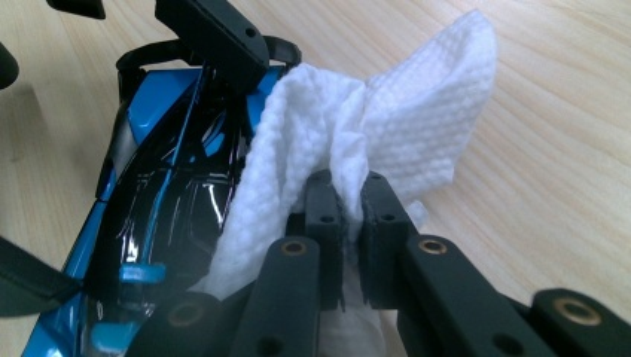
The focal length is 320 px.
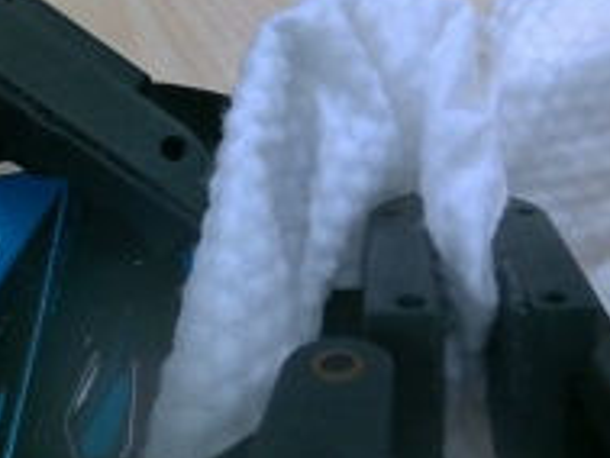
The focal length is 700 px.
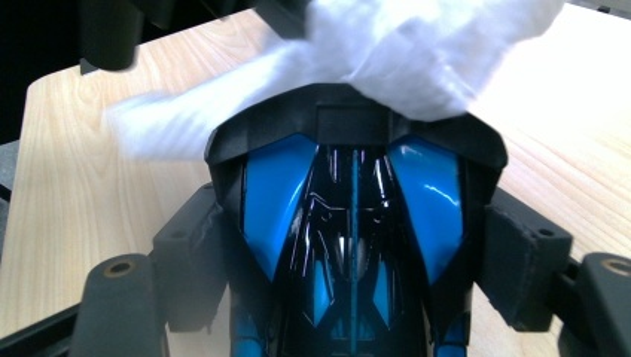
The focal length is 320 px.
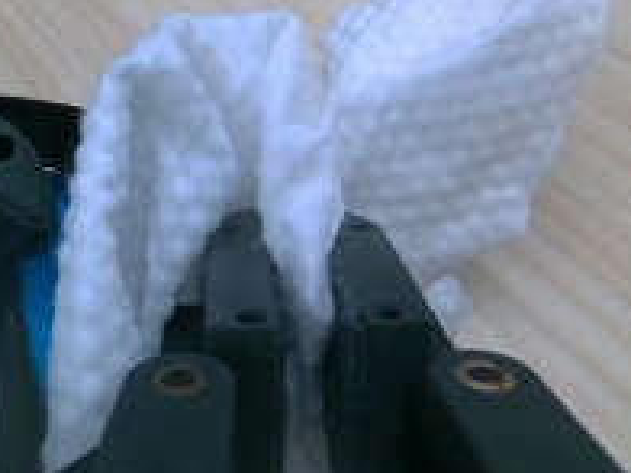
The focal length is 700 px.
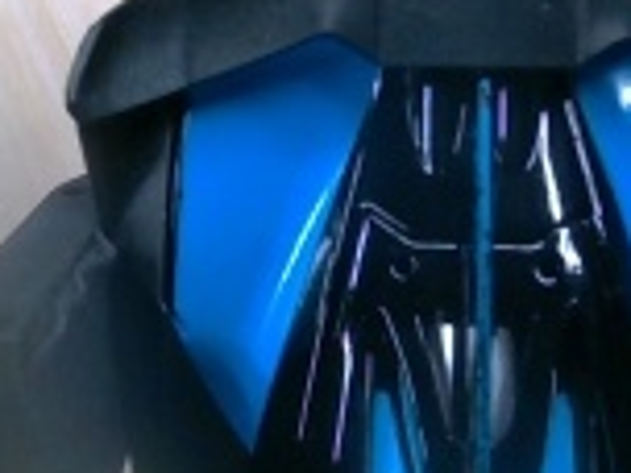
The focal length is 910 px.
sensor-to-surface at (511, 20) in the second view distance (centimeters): 9
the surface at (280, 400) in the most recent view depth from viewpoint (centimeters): 8
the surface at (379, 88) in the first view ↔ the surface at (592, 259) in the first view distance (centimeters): 9
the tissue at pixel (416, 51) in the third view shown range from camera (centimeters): 7
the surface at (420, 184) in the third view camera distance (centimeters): 7
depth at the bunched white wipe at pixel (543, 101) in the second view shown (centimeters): 9
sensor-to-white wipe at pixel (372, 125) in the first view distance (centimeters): 9
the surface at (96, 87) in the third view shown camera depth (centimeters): 38
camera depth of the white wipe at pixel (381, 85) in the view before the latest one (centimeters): 9
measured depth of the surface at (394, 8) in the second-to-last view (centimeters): 10
